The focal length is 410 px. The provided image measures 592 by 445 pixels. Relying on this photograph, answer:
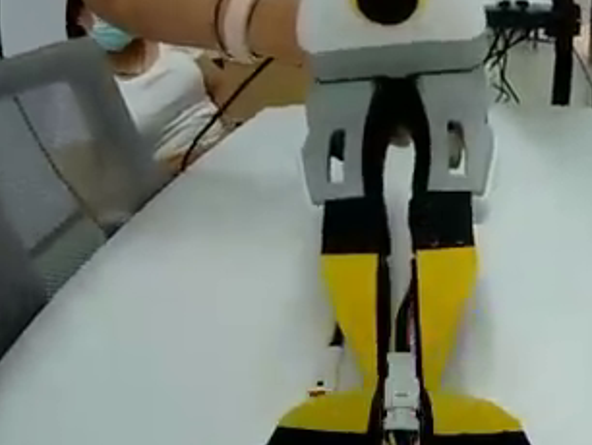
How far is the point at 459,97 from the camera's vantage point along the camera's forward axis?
153 millimetres

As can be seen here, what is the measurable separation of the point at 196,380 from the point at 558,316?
17.6 centimetres

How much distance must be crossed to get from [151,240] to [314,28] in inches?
8.07

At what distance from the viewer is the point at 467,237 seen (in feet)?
0.43

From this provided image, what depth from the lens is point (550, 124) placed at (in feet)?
1.37

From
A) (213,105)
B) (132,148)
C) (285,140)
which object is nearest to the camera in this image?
(132,148)

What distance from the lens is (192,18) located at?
0.891ft

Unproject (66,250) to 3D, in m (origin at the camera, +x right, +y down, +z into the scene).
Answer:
(-0.181, 0.022, 0.283)

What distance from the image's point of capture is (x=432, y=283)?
0.13m

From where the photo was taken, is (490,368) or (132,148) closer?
(490,368)

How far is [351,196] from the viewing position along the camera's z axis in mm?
156

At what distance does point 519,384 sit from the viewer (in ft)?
0.46

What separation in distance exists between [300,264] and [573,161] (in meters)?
0.28

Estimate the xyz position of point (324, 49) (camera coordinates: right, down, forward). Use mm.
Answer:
(9, -71, 157)

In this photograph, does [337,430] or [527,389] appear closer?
[337,430]

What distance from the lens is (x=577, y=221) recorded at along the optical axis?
0.766ft

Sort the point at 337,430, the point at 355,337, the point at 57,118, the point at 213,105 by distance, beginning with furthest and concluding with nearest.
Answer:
the point at 213,105
the point at 57,118
the point at 355,337
the point at 337,430

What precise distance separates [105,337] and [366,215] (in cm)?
16.2

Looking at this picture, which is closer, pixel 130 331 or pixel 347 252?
pixel 347 252

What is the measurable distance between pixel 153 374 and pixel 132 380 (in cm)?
1.2

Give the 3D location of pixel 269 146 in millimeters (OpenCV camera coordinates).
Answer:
(-30, -83, 444)

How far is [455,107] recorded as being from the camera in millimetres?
152
